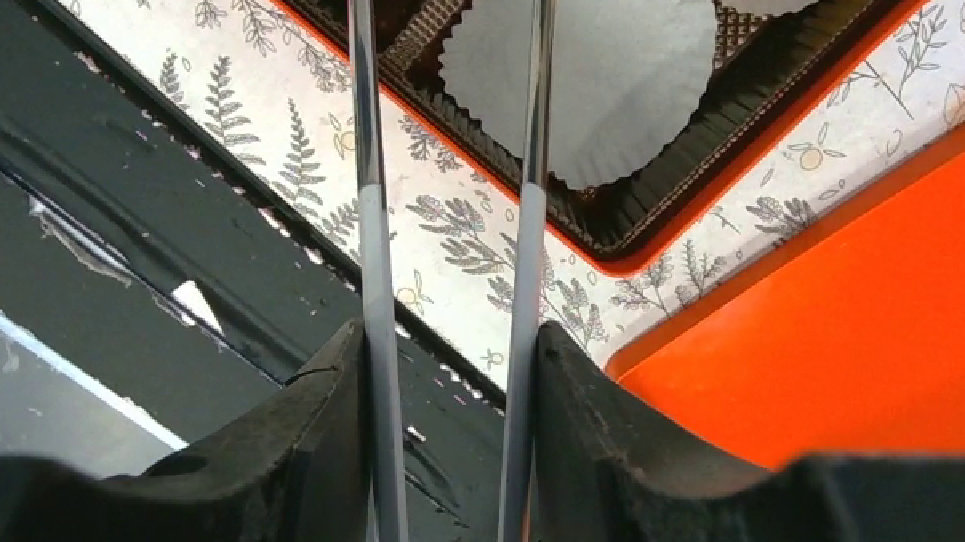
Would the orange lid mostly fit inside a crop of the image's left half?
(A) no (B) yes
=> (A)
To slide the orange lid to the nearest side edge of the photo, which way should it move, left or right?
(A) right (B) left
=> (A)
